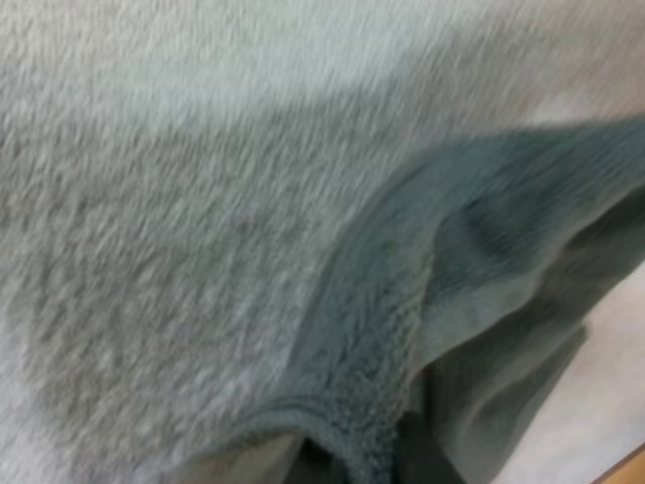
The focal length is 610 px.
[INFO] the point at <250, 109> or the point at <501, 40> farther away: The point at <501, 40>
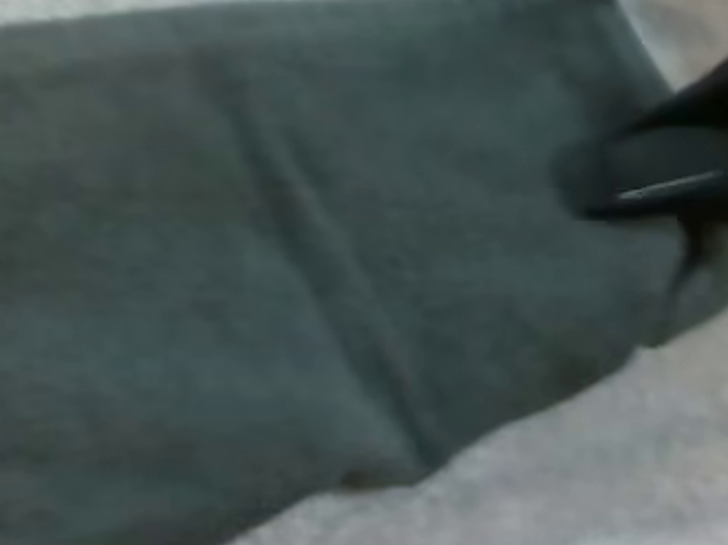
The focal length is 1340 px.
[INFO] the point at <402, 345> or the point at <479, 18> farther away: The point at <479, 18>
